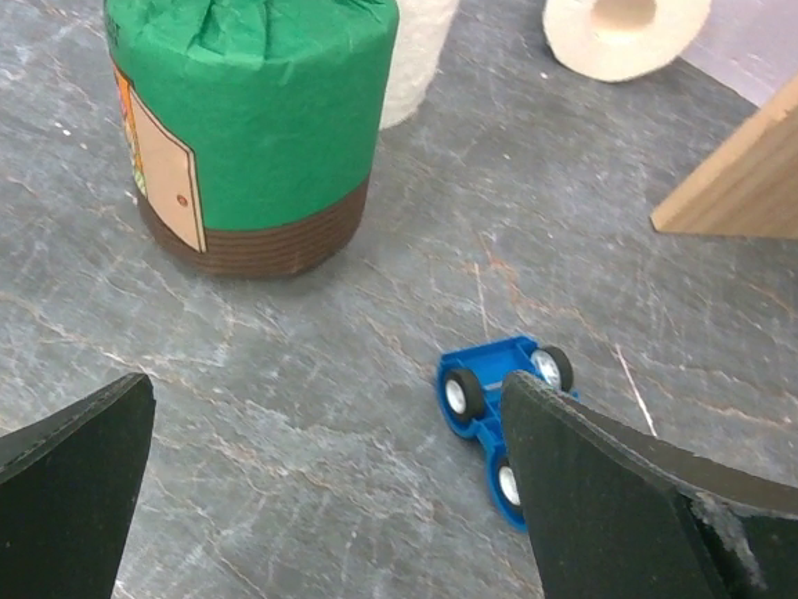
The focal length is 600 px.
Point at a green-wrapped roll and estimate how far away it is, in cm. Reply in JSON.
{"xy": [251, 58], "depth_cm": 19.6}
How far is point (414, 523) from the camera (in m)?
0.261
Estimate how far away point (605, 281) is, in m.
0.349
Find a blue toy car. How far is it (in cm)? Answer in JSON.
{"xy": [475, 368], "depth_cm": 28.9}
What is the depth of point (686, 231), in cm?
37.8
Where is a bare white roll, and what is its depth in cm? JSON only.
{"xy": [621, 26], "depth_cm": 40.9}
